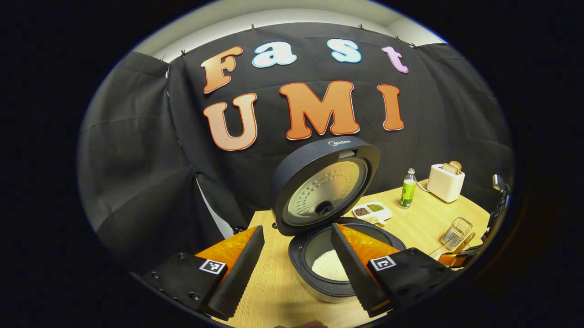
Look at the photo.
Of the raised lid at (321, 189) and the spot at (285, 153), nearest the camera position is the raised lid at (321, 189).
Looking at the spot at (226, 222) and the spot at (284, 76), what sits nearer the lens is the spot at (284, 76).
In camera coordinates, the spot at (240, 202) has a depth of 90.6 centimeters.
From where the picture was taken, the spot at (363, 244) is about 9.4 centimeters away.
The distance between the lens and the spot at (375, 184) is 69.0 centimeters.
From the viewpoint of this photo, the spot at (348, 173) is 26.4 centimeters away.
